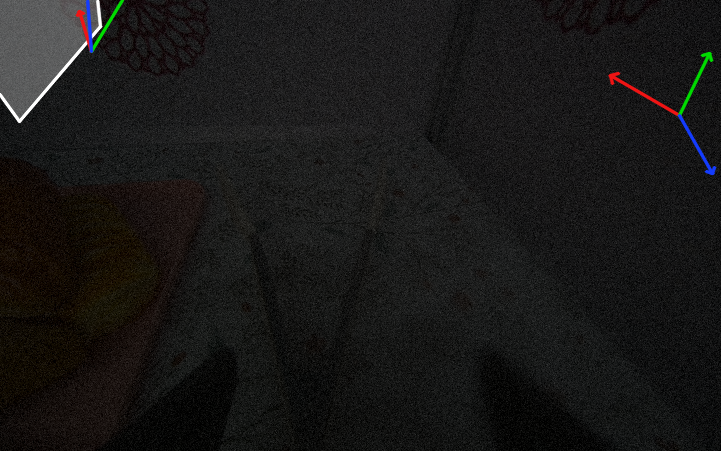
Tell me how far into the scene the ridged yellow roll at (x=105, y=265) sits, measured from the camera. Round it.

7 inches

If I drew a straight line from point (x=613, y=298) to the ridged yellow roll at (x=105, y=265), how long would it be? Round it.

17 inches

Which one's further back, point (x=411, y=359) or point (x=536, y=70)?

Point (x=536, y=70)

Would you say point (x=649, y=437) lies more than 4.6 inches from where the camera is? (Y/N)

Y

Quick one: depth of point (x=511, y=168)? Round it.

14 inches

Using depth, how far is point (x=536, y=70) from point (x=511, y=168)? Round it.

5 inches

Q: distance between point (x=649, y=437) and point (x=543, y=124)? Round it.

11 inches

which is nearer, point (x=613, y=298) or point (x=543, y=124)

Point (x=613, y=298)

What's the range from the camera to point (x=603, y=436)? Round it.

6 inches

